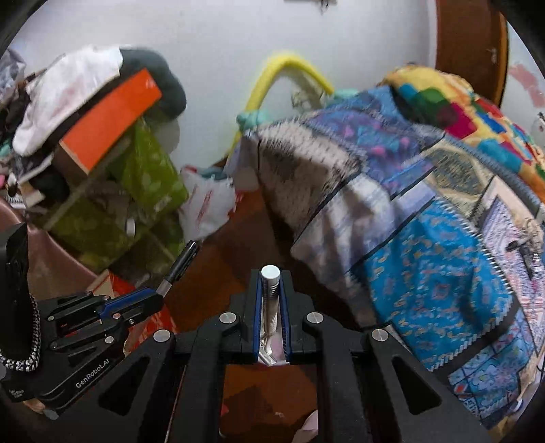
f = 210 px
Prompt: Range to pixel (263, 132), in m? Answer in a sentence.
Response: It's about 0.411 metres away.

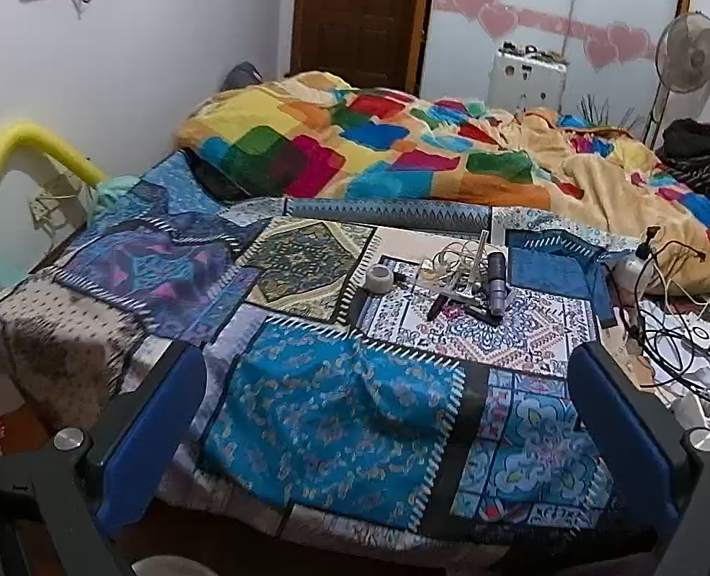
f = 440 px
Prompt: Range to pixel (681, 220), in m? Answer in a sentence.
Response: It's about 0.753 metres away.

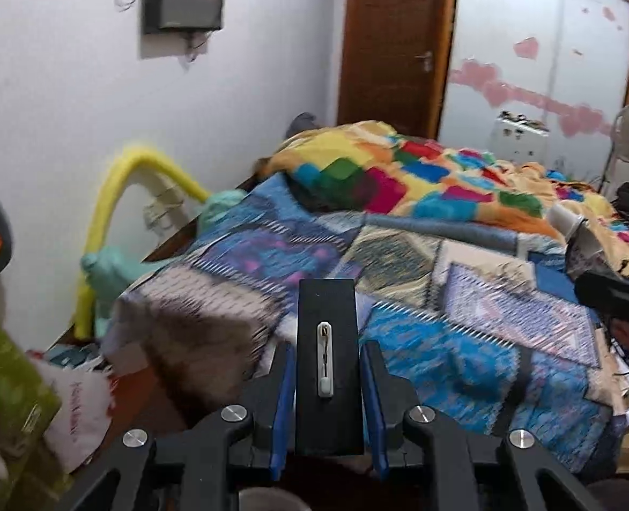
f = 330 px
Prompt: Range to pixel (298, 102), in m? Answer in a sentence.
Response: It's about 2.221 metres away.

